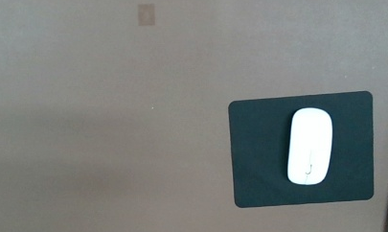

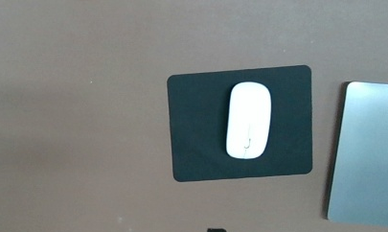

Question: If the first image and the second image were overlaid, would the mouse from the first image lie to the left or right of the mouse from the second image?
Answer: right

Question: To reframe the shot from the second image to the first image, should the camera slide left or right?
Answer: left

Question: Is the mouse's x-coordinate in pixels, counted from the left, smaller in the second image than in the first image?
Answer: yes

